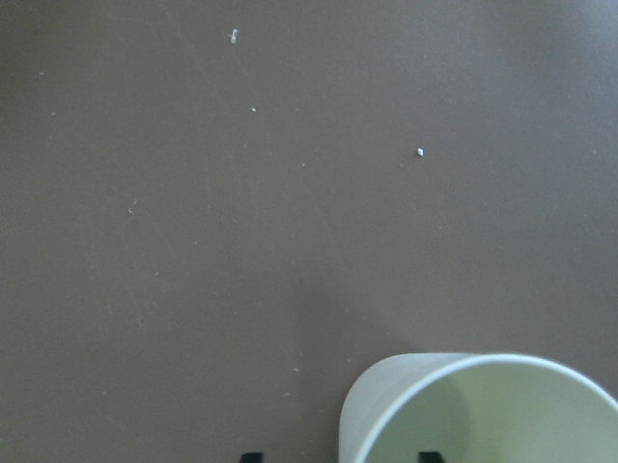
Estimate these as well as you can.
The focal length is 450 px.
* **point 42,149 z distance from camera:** 19.0 centimetres
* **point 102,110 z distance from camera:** 19.4 centimetres
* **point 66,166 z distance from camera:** 18.9 centimetres
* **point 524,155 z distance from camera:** 20.3 centimetres
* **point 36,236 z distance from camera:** 18.4 centimetres
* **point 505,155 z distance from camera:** 20.3 centimetres
